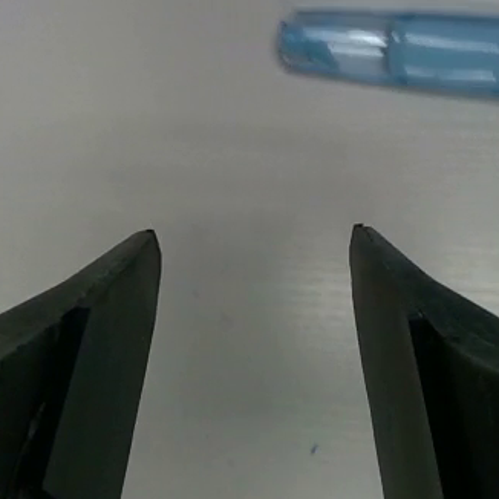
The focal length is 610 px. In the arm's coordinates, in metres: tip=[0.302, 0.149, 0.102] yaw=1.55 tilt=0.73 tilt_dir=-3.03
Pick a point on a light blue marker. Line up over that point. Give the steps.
Light blue marker: pixel (447, 52)
Going straight down, the gripper lands at: (287, 184)
Offset right in the image ≈ 0.054 m
Offset up in the image ≈ 0.047 m
Image right, in the arm's axes = (cos(yaw), sin(yaw)) = (cos(1.55), sin(1.55)) = (0.021, 1.000)
Image up, in the arm's axes = (-sin(yaw), cos(yaw)) = (-1.000, 0.021)
Move = offset right × image right + offset up × image up = 0.054 × (0.021, 1.000) + 0.047 × (-1.000, 0.021) = (-0.046, 0.055) m
Target = tip + move = (0.302, 0.149) + (-0.046, 0.055) = (0.256, 0.204) m
Length of the move = √((-0.046)² + 0.055²) = 0.072 m
Lined up before the move (within 0.02 m)? 0.072 ≥ 0.02, so no
